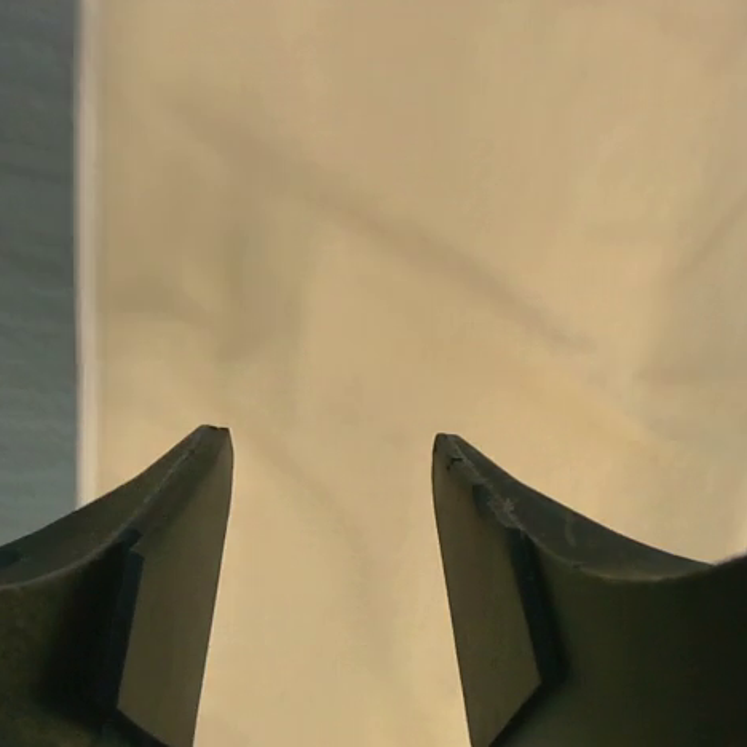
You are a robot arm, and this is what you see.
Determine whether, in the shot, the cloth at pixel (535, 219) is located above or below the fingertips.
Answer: above
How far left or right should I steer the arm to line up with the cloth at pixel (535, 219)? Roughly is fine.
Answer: 9 centimeters right
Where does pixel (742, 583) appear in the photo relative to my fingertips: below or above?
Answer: below
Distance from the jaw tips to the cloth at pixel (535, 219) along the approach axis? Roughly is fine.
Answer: 15 centimeters
